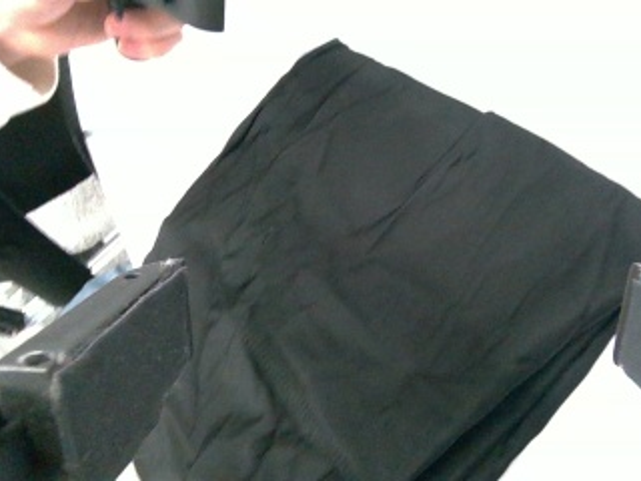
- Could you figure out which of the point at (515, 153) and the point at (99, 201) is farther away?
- the point at (99, 201)
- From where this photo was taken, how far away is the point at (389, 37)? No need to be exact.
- 27 cm
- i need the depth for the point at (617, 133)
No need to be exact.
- 17 cm
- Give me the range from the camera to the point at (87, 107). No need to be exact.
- 42 cm
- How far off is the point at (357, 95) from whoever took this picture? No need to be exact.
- 25 cm
